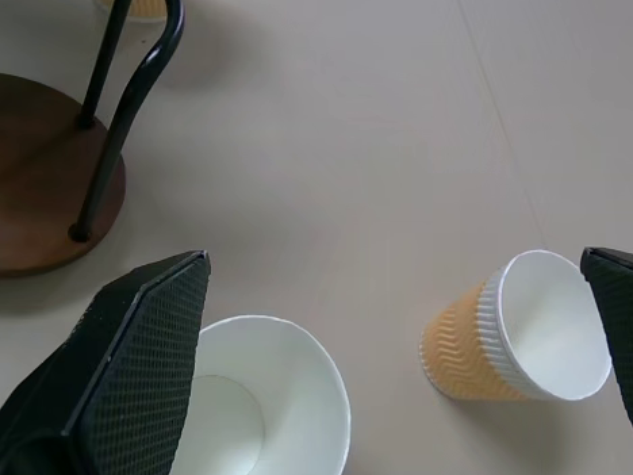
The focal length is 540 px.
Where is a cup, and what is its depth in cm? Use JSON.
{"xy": [522, 338], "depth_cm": 30.5}
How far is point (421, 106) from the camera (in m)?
0.399
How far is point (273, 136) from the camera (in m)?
0.334
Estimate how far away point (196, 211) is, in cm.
29.2
